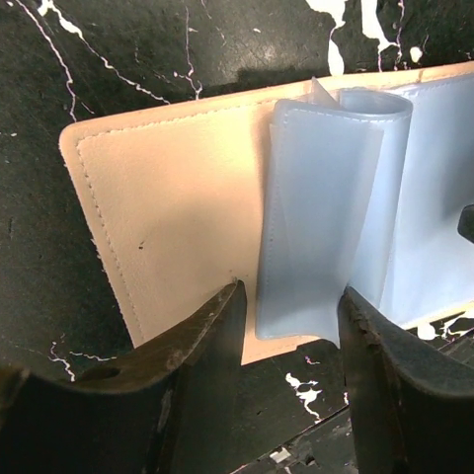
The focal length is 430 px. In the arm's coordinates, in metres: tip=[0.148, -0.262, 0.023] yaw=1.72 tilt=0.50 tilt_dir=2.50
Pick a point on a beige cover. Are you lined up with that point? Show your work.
Beige cover: at (165, 162)
Going straight down, the gripper lands at: (288, 292)
Offset right in the picture ≈ -0.034 m
Offset up in the picture ≈ 0.050 m
Picture right, in the arm's axes = (cos(yaw), sin(yaw)) = (cos(1.72), sin(1.72)) = (-0.149, 0.989)
Picture up, in the arm's axes = (-sin(yaw), cos(yaw)) = (-0.989, -0.149)
Move = offset right * picture right + offset up * picture up = -0.034 * (-0.149, 0.989) + 0.050 * (-0.989, -0.149) = (-0.044, -0.041) m
Target = tip + move = (0.148, -0.262) + (-0.044, -0.041) = (0.104, -0.303) m
Length of the move = sqrt((-0.044)^2 + (-0.041)^2) = 0.060 m
Lined up (within 0.02 m)? 0.060 >= 0.02, so no
